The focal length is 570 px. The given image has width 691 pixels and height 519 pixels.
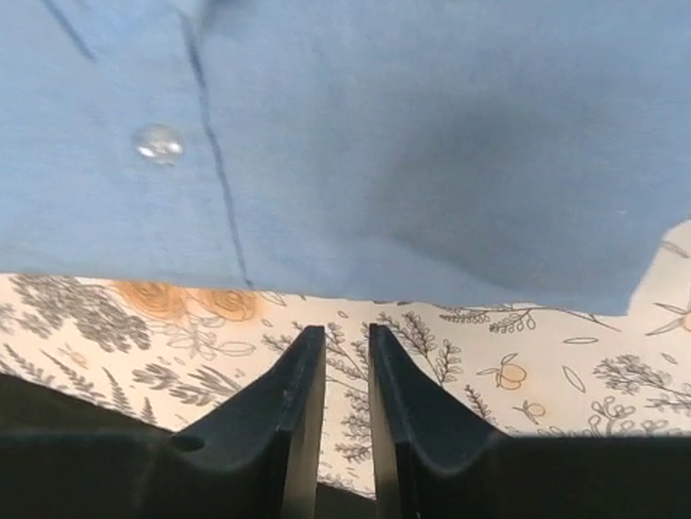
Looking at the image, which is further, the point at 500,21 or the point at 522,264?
the point at 522,264

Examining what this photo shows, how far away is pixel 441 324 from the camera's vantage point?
0.212 m

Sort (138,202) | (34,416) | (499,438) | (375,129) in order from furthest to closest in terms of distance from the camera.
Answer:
(34,416), (138,202), (375,129), (499,438)

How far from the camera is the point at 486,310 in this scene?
0.661 ft

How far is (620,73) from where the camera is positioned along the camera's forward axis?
0.107 metres

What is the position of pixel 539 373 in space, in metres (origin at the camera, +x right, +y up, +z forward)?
(0.072, -0.042, 0.209)

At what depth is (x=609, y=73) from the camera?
0.354ft

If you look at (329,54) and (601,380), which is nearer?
(329,54)

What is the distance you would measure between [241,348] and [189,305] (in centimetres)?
3.1

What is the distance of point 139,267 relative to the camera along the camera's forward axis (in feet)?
0.634

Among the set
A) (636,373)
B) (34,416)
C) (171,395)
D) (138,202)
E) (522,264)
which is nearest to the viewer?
(522,264)

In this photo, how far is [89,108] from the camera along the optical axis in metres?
0.158

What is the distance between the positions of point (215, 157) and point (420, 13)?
70 millimetres

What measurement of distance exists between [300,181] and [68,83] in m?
0.069

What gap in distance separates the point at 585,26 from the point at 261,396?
8.8 centimetres

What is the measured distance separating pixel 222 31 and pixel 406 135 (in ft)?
0.159

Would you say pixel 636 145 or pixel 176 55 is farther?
pixel 176 55

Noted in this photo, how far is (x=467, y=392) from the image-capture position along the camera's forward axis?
0.227 metres

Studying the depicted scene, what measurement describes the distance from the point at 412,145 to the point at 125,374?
237 mm

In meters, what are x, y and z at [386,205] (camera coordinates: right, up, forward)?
(0.011, 0.014, 0.149)

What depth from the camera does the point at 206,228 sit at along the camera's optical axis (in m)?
0.173

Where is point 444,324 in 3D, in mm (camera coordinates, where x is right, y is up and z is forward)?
(37, -24, 212)

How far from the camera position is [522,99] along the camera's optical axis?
0.116 metres
